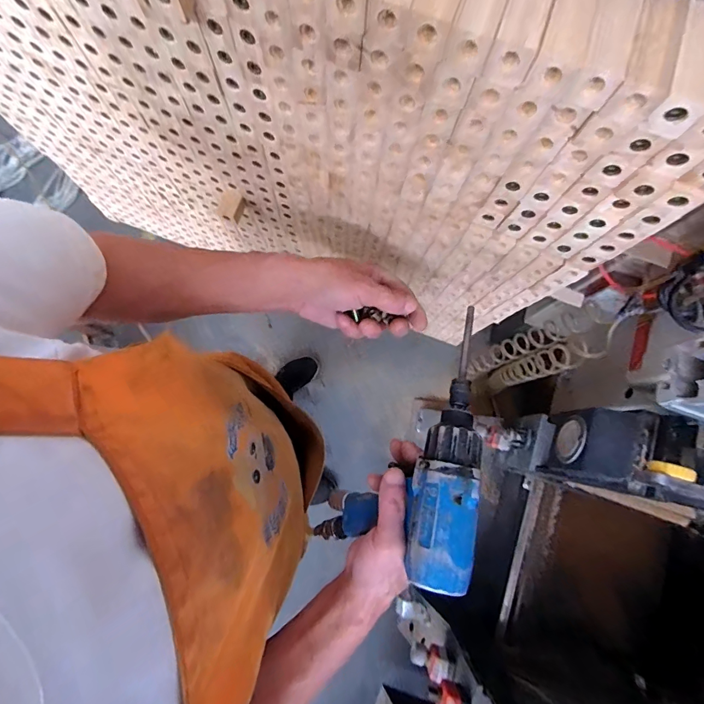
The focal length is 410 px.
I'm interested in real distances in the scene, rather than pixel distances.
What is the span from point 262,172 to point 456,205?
221 millimetres

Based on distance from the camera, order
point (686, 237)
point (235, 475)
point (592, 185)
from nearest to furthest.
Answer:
point (592, 185) → point (235, 475) → point (686, 237)

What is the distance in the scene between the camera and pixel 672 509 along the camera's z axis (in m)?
0.953

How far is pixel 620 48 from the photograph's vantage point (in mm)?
221

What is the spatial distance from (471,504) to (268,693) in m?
0.243

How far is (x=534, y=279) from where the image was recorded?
1.432 feet

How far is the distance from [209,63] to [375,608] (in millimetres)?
470

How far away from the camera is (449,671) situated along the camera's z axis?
87.8cm

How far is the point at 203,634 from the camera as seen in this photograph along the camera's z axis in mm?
236

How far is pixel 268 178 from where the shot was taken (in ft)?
1.504

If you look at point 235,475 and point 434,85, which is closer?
point 434,85

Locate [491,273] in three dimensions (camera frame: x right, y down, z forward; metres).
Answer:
(0.160, -0.090, 0.464)

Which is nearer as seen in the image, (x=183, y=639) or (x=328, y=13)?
(x=183, y=639)

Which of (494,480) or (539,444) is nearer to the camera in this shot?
(539,444)

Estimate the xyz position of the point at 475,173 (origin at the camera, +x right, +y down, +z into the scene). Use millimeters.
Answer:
(99, -143, 324)

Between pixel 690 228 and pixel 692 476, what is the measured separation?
16.07 inches

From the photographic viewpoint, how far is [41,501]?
17.4 centimetres

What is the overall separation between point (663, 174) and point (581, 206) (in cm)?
5.8

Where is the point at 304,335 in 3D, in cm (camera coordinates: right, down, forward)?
(-17.1, -6.0, 146.8)

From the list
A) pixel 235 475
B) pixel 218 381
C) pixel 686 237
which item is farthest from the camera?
pixel 686 237

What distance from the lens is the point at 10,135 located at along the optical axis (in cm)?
184.5

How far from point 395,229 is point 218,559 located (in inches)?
14.08

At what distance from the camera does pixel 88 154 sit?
0.622 metres
